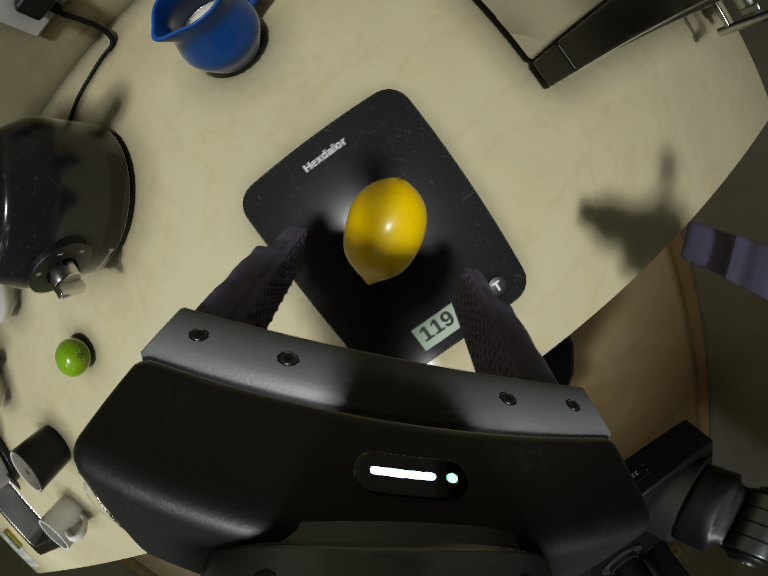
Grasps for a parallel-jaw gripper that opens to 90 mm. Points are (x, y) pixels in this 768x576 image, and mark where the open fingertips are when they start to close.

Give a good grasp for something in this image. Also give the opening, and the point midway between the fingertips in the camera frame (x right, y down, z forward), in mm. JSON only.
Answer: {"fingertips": [[336, 266], [432, 193]], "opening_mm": 90, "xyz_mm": [0, -43, 247]}

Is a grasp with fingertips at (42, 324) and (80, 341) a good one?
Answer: No

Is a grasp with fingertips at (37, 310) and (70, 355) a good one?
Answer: No

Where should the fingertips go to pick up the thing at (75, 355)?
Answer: [[67, 328], [91, 378]]

